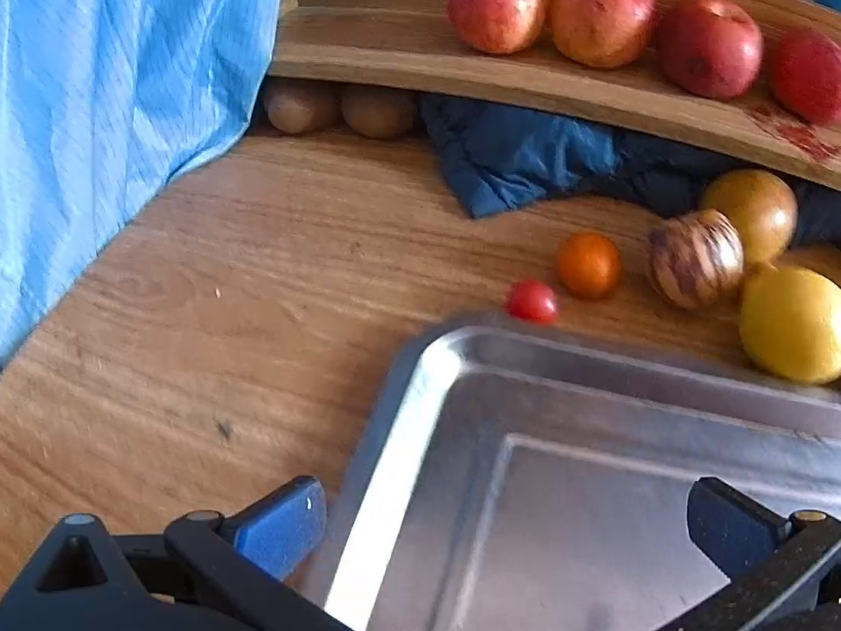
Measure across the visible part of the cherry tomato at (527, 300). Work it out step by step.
Real span ≈ 2.3 cm
Edge pixels: (507, 296), (557, 306)
Apparent span = √((557 - 507)² + (306 - 296)²) = 51 px
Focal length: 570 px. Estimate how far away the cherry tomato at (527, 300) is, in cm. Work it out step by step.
Depth = focal length × real span / apparent span = 570 × 2.3 / 51 = 25.7 cm
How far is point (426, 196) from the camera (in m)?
0.337
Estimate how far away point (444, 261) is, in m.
0.301
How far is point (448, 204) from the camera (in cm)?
33.3
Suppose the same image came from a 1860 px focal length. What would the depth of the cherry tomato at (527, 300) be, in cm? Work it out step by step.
Depth = focal length × real span / apparent span = 1860 × 2.3 / 51 = 83.9 cm
